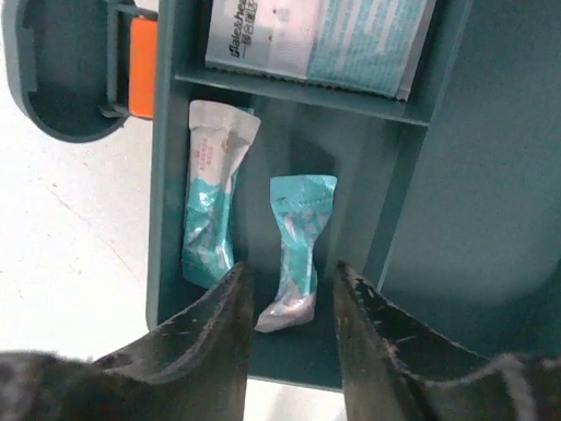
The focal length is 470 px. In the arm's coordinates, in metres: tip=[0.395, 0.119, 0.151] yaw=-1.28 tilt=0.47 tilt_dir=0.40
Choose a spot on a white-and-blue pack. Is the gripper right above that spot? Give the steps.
White-and-blue pack: pixel (320, 14)
Where the gripper would land: (296, 238)
Gap right in the picture ≈ 0.007 m
Gap up in the picture ≈ 0.074 m
Picture right, in the arm's axes = (cos(yaw), sin(yaw)) = (cos(-1.28), sin(-1.28)) = (0.287, -0.958)
Picture up, in the arm's axes = (-sin(yaw), cos(yaw)) = (0.958, 0.287)
Move = gap right × picture right + gap up × picture up = 0.007 × (0.287, -0.958) + 0.074 × (0.958, 0.287) = (0.073, 0.015) m
New position = tip + move = (0.395, 0.119) + (0.073, 0.015) = (0.468, 0.134) m
Distance to move = √(0.073² + 0.015²) = 0.075 m
Lined up (within 0.02 m)? 0.075 ≥ 0.02, so no
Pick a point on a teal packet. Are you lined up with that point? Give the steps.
Teal packet: pixel (302, 193)
Where the gripper would land: (296, 238)
Gap right in the picture ≈ 0.001 m
Gap up in the picture ≈ 0.017 m
Picture right, in the arm's axes = (cos(yaw), sin(yaw)) = (cos(-1.28), sin(-1.28)) = (0.287, -0.958)
Picture up, in the arm's axes = (-sin(yaw), cos(yaw)) = (0.958, 0.287)
Move = gap right × picture right + gap up × picture up = 0.001 × (0.287, -0.958) + 0.017 × (0.958, 0.287) = (0.017, 0.004) m
New position = tip + move = (0.395, 0.119) + (0.017, 0.004) = (0.412, 0.123) m
Distance to move = √(0.017² + 0.004²) = 0.017 m
Lined up (within 0.02 m)? 0.017 < 0.02, so yes
